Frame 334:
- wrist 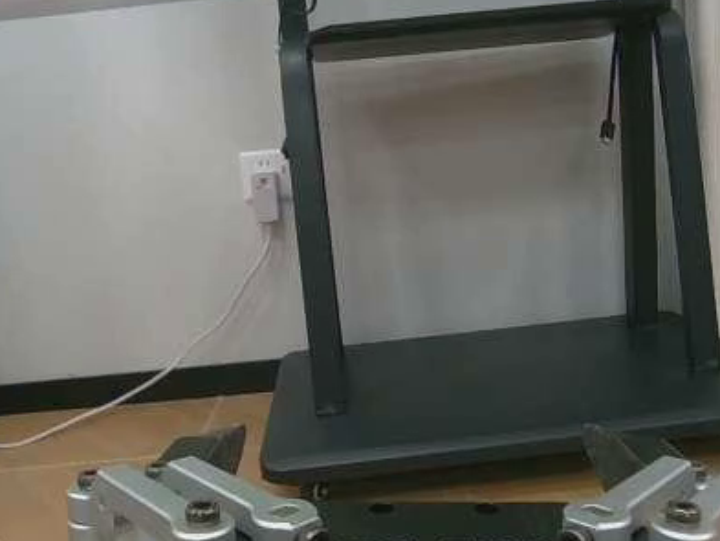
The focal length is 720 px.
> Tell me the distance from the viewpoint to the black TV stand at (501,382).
From where the picture was taken, the black TV stand at (501,382) is about 3.3 feet away.
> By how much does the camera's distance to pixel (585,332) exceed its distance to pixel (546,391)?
The depth of pixel (585,332) exceeds that of pixel (546,391) by 0.7 feet.
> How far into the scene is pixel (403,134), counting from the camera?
Relative to the camera, pixel (403,134) sits at a depth of 4.0 feet.
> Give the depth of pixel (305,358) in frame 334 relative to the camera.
The distance between the lens and pixel (305,358) in frame 334 is 3.9 feet.
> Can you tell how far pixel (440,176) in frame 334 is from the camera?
The distance between the lens and pixel (440,176) in frame 334 is 4.1 feet.
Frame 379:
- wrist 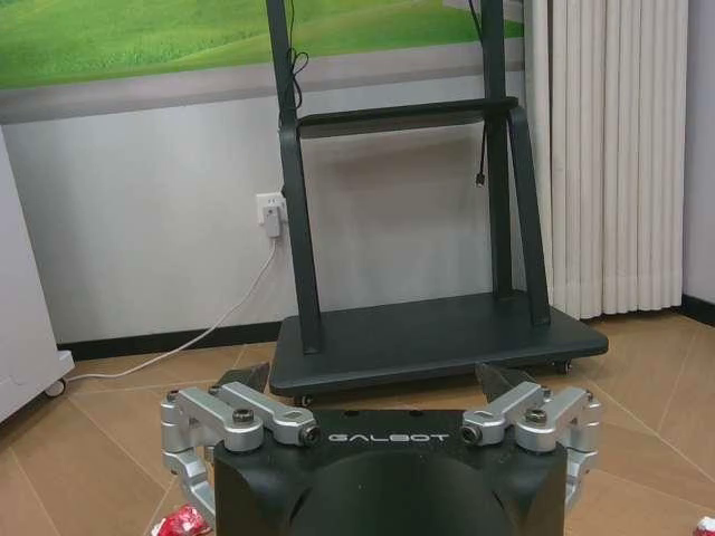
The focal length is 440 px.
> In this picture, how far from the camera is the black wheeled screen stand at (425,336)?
The black wheeled screen stand at (425,336) is at a depth of 3.3 feet.
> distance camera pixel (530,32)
Pixel (530,32) has a depth from the camera of 3.5 feet.
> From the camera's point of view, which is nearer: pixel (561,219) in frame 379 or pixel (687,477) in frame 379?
Of pixel (687,477) in frame 379 and pixel (561,219) in frame 379, the one nearer the lens is pixel (687,477) in frame 379.
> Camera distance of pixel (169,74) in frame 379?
The scene depth at pixel (169,74) in frame 379 is 3.8 feet.
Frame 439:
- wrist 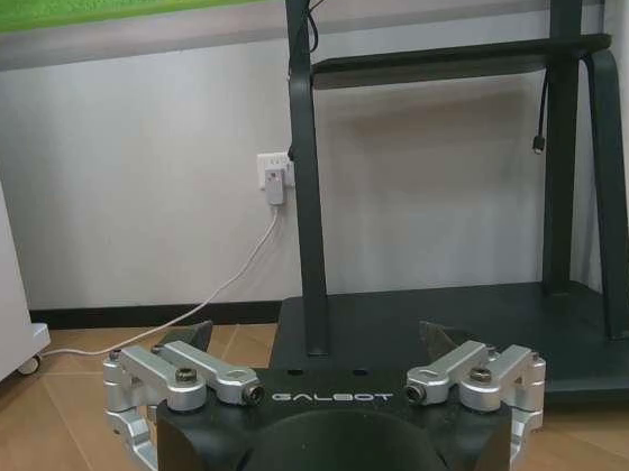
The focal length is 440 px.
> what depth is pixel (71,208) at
By my estimate, pixel (71,208) is 3.6 feet from the camera.
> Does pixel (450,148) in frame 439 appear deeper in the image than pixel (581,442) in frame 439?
Yes.
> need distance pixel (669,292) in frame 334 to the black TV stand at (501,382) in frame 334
Measured point to point, pixel (669,292) in frame 334 and the black TV stand at (501,382) in frame 334 are 1.4 feet apart.
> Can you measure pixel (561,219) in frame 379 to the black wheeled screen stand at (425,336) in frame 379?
The distance from pixel (561,219) in frame 379 to the black wheeled screen stand at (425,336) in frame 379 is 1.6 feet.
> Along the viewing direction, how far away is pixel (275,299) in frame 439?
Measured from the camera, pixel (275,299) in frame 439 is 3.7 feet away.
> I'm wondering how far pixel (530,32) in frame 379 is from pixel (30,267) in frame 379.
The distance separating pixel (30,267) in frame 379 and pixel (530,32) in frame 379 is roughly 4.3 feet.
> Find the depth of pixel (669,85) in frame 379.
Pixel (669,85) in frame 379 is at a depth of 3.5 feet.
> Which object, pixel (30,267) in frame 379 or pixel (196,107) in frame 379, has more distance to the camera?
Out of pixel (30,267) in frame 379 and pixel (196,107) in frame 379, the one further from the camera is pixel (196,107) in frame 379.
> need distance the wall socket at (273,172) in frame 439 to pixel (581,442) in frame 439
The real-world distance between the wall socket at (273,172) in frame 439 and pixel (581,442) in frame 439 is approximately 2.5 feet.
